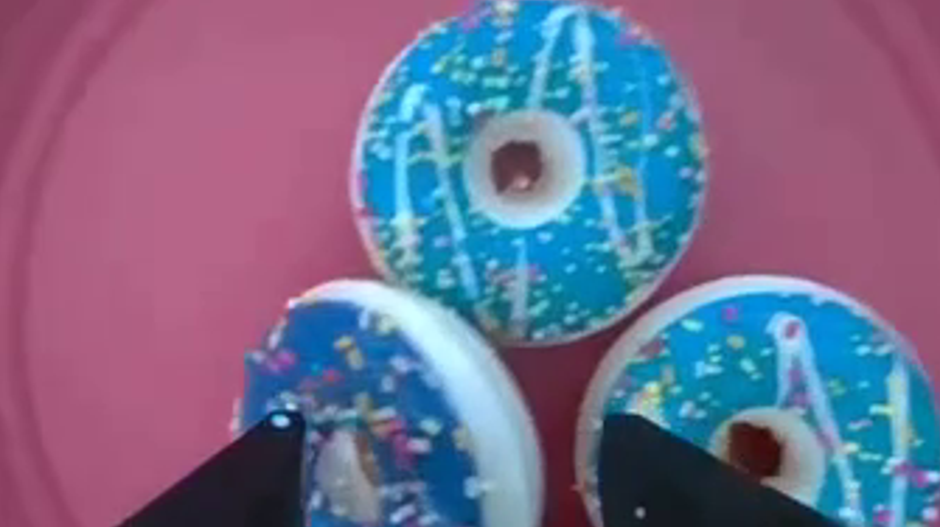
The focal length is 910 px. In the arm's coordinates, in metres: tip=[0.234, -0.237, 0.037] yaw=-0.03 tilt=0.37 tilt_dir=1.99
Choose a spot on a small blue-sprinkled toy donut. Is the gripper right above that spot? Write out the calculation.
Small blue-sprinkled toy donut: at (374, 363)
Where the gripper would land: (462, 470)
Offset right in the picture ≈ -0.011 m
Offset up in the picture ≈ 0.013 m
Picture right, in the arm's axes = (cos(yaw), sin(yaw)) = (cos(-0.03), sin(-0.03)) = (1.000, -0.030)
Picture up, in the arm's axes = (-sin(yaw), cos(yaw)) = (0.030, 1.000)
Move = offset right × picture right + offset up × picture up = -0.011 × (1.000, -0.030) + 0.013 × (0.030, 1.000) = (-0.011, 0.013) m
Goal = tip + move = (0.234, -0.237) + (-0.011, 0.013) = (0.223, -0.224) m
Length of the move = √((-0.011)² + 0.013²) = 0.017 m
Lined up (within 0.02 m)? 0.017 < 0.02, so yes
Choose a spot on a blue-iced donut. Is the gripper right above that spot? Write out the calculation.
Blue-iced donut: at (531, 135)
Where the gripper would land: (462, 470)
Offset right in the picture ≈ 0.008 m
Offset up in the picture ≈ 0.042 m
Picture right, in the arm's axes = (cos(yaw), sin(yaw)) = (cos(-0.03), sin(-0.03)) = (1.000, -0.030)
Picture up, in the arm's axes = (-sin(yaw), cos(yaw)) = (0.030, 1.000)
Move = offset right × picture right + offset up × picture up = 0.008 × (1.000, -0.030) + 0.042 × (0.030, 1.000) = (0.009, 0.042) m
Goal = tip + move = (0.234, -0.237) + (0.009, 0.042) = (0.243, -0.195) m
Length of the move = √(0.009² + 0.042²) = 0.043 m
Lined up (within 0.02 m)? 0.043 ≥ 0.02, so no
